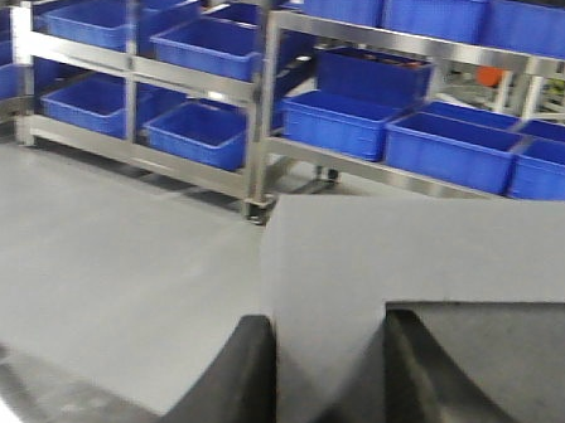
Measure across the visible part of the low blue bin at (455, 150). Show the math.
Actual span ~ 46.9 cm
Endpoints: (387, 132), (511, 165)
Span in pixels = sqrt((511 - 387)**2 + (165 - 132)**2) = 128 px
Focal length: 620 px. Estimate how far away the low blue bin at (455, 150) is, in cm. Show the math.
Depth = focal length * actual span / span in pixels = 620 * 46.9 / 128 = 227.2 cm
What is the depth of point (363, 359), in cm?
11.2
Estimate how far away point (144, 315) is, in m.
1.928
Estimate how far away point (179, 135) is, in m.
2.765
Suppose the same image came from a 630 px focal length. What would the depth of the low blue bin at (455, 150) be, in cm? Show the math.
Depth = focal length * actual span / span in pixels = 630 * 46.9 / 128 = 230.8 cm
